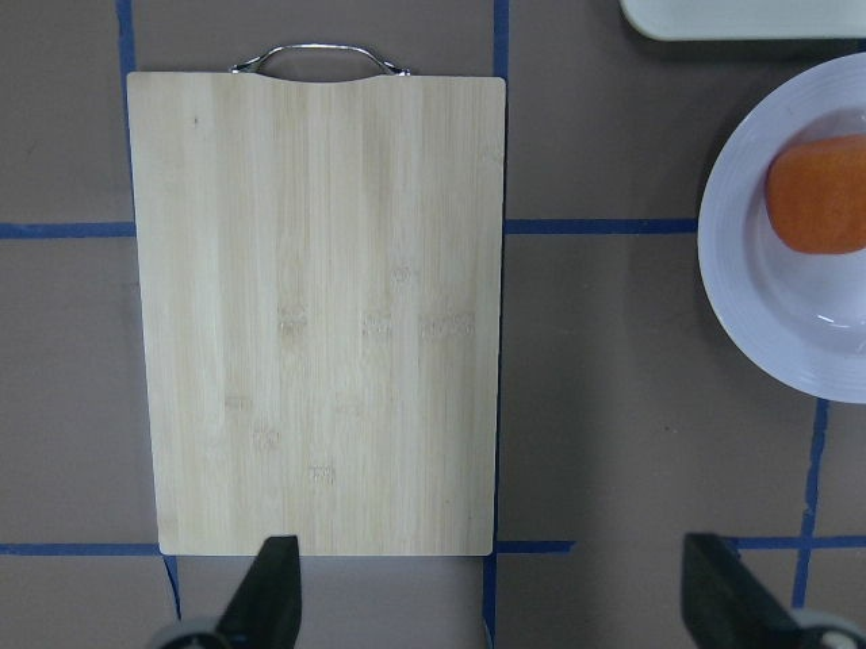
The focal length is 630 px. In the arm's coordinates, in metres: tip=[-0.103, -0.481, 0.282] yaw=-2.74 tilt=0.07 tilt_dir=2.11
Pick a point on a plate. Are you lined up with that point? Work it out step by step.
Plate: pixel (792, 307)
Spot straight below the gripper: (450, 339)
Gap right in the picture: about 0.235 m
Gap up in the picture: about 0.019 m
Picture right, in the arm's axes = (cos(yaw), sin(yaw)) = (cos(-2.74), sin(-2.74)) = (-0.920, -0.391)
Picture up, in the arm's axes = (-sin(yaw), cos(yaw)) = (0.391, -0.920)
Move = gap right * picture right + gap up * picture up = 0.235 * (-0.920, -0.391) + 0.019 * (0.391, -0.920) = (-0.209, -0.109) m
New position = tip + move = (-0.103, -0.481) + (-0.209, -0.109) = (-0.312, -0.590) m
Length of the move = sqrt((-0.209)^2 + (-0.109)^2) = 0.236 m
Lined up (within 0.02 m)? 0.236 >= 0.02, so no
